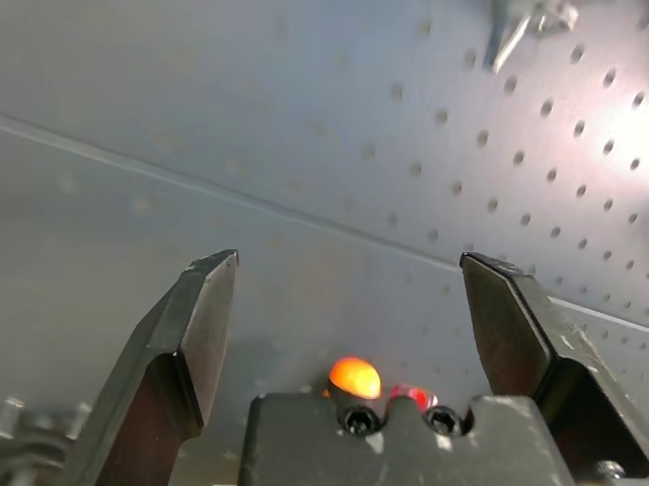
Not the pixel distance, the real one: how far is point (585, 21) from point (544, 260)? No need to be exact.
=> 11 cm
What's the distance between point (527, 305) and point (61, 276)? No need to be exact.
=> 15 cm
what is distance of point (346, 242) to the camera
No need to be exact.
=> 18 cm
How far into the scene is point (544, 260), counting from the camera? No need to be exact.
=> 21 cm
